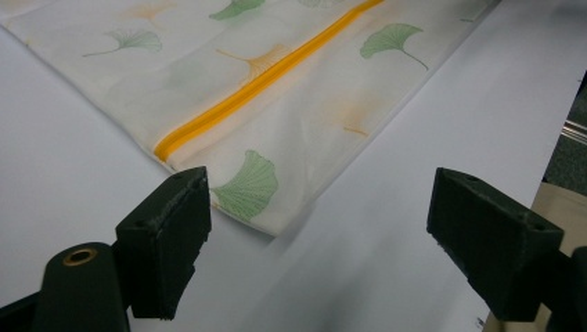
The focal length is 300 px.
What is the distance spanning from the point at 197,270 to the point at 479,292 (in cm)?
11.3

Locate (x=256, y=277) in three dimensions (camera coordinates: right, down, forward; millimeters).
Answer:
(-16, 51, 137)

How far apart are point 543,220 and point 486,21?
0.866 ft

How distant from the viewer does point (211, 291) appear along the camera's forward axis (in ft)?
0.438

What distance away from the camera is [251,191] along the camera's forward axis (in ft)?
0.535

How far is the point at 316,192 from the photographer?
0.530 ft

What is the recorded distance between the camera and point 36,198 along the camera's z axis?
0.163 m

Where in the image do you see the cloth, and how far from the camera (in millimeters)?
[263,125], 191 millimeters

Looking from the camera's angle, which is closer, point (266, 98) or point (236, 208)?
point (236, 208)

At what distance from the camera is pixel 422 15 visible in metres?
0.266

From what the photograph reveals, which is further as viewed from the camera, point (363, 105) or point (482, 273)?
point (363, 105)

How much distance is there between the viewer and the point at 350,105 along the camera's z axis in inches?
7.88

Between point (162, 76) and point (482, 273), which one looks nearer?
point (482, 273)

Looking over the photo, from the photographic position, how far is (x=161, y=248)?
0.064 meters

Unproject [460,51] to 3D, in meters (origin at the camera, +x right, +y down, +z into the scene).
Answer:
(0.133, -0.090, 0.235)

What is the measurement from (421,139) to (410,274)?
0.085m

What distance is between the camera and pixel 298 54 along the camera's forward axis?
0.769 feet

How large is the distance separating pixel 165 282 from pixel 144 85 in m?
0.190
